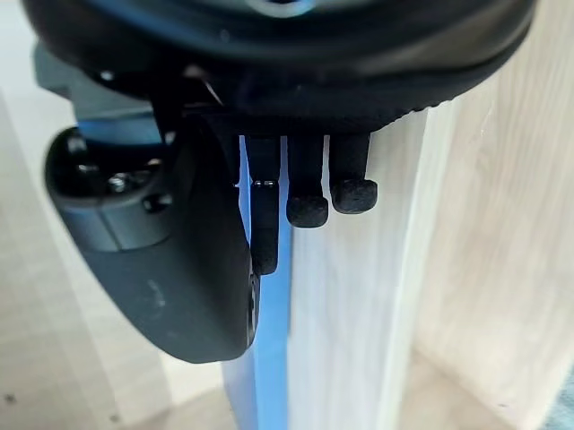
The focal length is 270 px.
Input: The spot at (119, 24) — depth in cm?
Output: approximately 3.8 cm
Input: Order the spot at (403, 292) and the spot at (464, 38) by distance to the camera: which is closest?
Output: the spot at (464, 38)
Input: In terms of distance to the camera, which is greater: the spot at (473, 83) or the spot at (387, 365)?
Output: the spot at (387, 365)
Input: Is it the spot at (256, 351) or the spot at (296, 195) that's farther from the camera?
Output: the spot at (256, 351)
Input: What is the direct line distance between the spot at (256, 351) and the spot at (403, 292) in cm?
Output: approximately 16.5 cm
Input: If I drew a straight line from the spot at (296, 195) to the spot at (473, 83), how long would it be in cm?
Output: approximately 8.2 cm
Input: How distant is the spot at (387, 365) from the spot at (119, 24) in cm?
Output: approximately 19.1 cm
